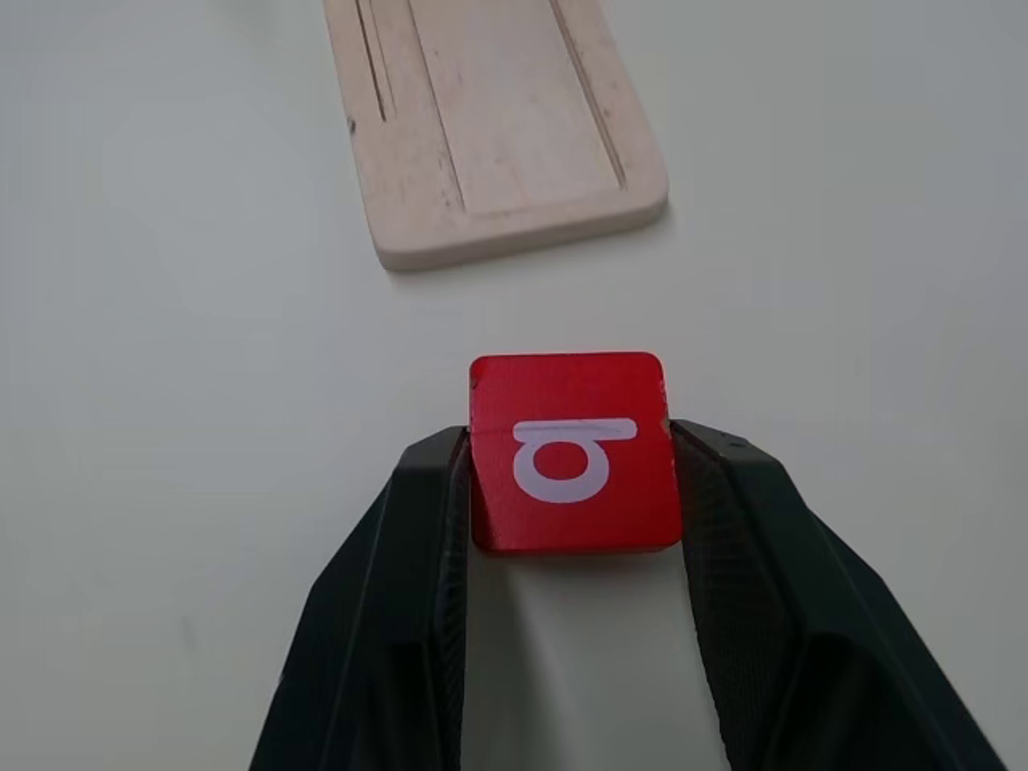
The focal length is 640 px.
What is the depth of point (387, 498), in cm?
7.5
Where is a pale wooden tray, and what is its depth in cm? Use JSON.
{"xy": [501, 135], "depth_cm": 13.7}
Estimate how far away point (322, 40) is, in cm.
15.2
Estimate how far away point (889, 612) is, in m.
0.062
